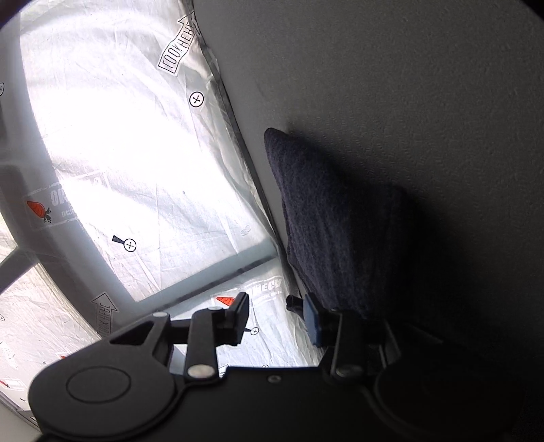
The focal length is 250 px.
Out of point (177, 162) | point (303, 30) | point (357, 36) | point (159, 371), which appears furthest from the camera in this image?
point (177, 162)

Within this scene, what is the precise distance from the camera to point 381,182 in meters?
0.13

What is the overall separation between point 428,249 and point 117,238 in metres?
0.49

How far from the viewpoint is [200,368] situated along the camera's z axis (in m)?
0.06

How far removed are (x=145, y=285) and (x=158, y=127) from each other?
0.32 meters

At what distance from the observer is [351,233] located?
0.12 meters

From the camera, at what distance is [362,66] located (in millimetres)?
94

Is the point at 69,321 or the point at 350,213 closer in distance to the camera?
the point at 350,213

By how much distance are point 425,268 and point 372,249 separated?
0.04 meters

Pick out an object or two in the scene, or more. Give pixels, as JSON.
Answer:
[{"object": "sweater", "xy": [340, 221]}]

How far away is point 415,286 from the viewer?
127 millimetres

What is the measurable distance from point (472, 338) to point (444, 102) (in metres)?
0.11

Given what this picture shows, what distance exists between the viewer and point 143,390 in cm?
4.5

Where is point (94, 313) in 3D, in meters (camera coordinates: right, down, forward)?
(-0.426, 0.179, 0.453)

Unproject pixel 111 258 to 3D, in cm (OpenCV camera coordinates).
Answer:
(-33.2, 4.4, 42.5)

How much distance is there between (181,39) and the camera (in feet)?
1.06

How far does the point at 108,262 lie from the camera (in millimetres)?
425

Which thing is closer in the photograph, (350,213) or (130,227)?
(350,213)
